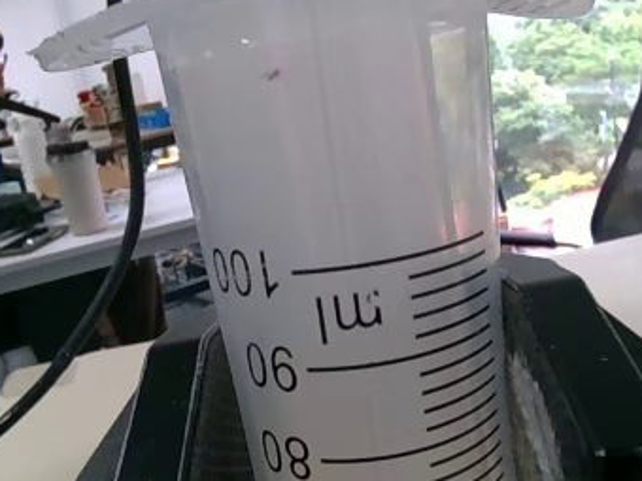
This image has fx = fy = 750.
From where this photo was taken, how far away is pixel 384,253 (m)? Somewhere near 0.072 m.
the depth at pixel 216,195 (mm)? It's about 76 mm away.
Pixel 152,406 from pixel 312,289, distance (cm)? I get 2.0 cm.
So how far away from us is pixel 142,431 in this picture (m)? 0.071 m.
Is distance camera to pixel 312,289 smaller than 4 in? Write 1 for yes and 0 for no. 1
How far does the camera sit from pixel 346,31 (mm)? Looks like 69 mm.
